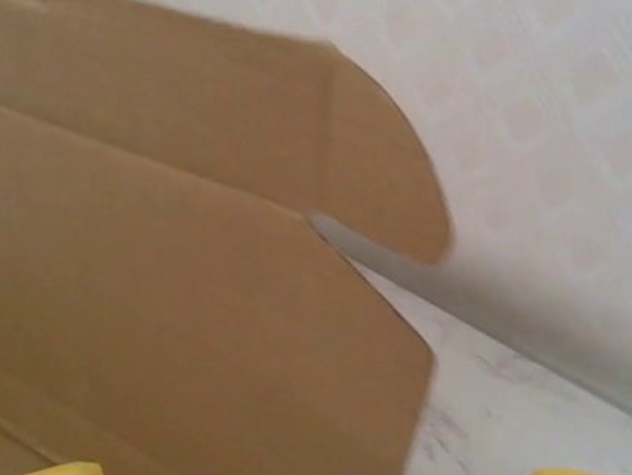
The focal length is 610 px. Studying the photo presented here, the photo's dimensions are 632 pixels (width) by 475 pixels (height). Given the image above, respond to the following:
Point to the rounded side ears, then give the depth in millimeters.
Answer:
(383, 172), 146 millimeters

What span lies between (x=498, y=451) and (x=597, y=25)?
24.6 centimetres

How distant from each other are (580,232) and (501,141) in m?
0.08

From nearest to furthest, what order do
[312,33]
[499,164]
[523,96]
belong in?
1. [523,96]
2. [499,164]
3. [312,33]

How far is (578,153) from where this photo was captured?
1.191 ft

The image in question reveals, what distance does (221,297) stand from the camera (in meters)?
0.20

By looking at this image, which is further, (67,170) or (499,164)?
(499,164)

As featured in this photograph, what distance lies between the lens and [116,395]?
26.9 cm

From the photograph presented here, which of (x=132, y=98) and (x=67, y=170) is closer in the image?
(x=132, y=98)

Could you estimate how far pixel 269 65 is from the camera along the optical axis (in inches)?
5.82

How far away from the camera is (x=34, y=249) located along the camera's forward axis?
0.803 feet

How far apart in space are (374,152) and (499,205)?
29.1 cm

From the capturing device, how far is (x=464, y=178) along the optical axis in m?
0.42

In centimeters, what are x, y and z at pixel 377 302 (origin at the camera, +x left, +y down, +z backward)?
(-1.7, 1.8, -16.8)

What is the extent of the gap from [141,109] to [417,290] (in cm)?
34.5

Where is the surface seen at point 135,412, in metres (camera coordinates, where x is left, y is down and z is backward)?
(0.081, 0.078, -0.269)

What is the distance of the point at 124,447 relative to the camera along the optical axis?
0.29 m

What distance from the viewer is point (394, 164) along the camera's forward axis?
0.14 meters
